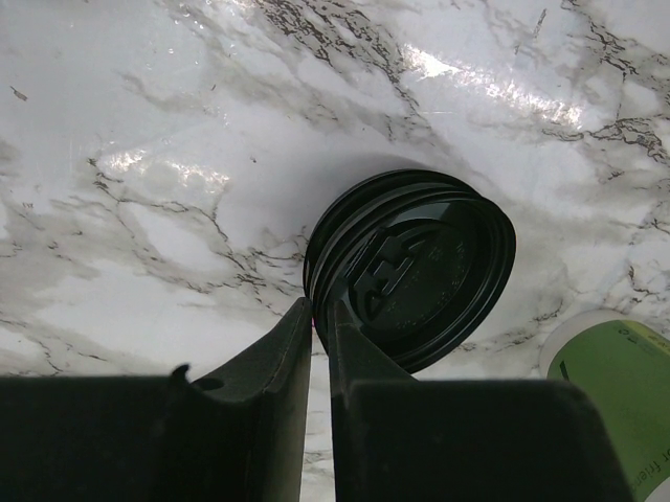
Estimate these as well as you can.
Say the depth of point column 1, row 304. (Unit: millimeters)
Maybe 196 millimeters.
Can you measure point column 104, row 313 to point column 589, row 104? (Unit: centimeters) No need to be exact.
Roughly 25 centimeters in a straight line.
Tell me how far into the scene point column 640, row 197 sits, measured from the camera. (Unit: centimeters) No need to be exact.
Looks like 21 centimeters.
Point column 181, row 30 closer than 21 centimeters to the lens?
Yes.
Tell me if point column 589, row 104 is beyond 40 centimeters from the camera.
No.
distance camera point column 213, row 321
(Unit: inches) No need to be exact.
I'd estimate 8 inches.
